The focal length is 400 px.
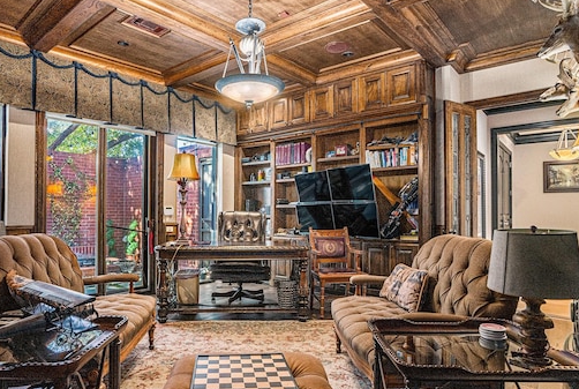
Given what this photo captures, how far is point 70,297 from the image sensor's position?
6.20 feet

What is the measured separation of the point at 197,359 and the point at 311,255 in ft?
9.59

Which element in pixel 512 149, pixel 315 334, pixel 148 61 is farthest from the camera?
pixel 512 149

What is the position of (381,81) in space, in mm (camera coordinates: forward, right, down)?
(5145, 1147, -1422)

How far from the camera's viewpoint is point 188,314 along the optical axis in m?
4.38

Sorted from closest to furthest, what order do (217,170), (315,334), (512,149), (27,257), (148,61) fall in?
(27,257)
(315,334)
(148,61)
(217,170)
(512,149)

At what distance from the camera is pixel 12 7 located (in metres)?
3.63

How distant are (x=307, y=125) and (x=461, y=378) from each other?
4.72m

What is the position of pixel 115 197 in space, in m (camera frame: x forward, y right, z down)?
(5.41, -2.41, 0.05)

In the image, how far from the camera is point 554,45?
116 inches

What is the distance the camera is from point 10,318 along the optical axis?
230 centimetres

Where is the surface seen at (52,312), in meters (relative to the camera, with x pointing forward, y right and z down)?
(1.88, -1.15, 0.57)

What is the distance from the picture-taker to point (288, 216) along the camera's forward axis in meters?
6.54

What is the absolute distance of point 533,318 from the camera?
1604mm

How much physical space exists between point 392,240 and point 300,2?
2.93 meters

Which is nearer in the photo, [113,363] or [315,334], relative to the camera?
[113,363]

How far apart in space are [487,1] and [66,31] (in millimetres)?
3999

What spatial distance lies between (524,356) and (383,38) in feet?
12.4

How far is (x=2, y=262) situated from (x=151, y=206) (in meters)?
3.12

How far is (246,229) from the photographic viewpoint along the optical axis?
5.08m

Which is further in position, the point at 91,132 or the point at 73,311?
the point at 91,132

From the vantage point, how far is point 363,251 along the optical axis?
5.30 m
